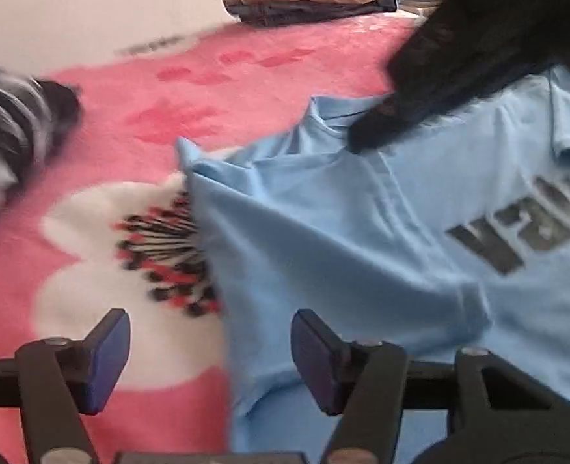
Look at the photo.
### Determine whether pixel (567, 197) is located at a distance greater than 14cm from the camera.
Yes

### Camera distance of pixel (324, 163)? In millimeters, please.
About 336mm

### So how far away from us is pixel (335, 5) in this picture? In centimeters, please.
About 71.6cm

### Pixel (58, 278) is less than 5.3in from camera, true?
No

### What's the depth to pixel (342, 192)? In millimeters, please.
About 307mm

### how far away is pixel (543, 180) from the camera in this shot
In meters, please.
About 0.293m

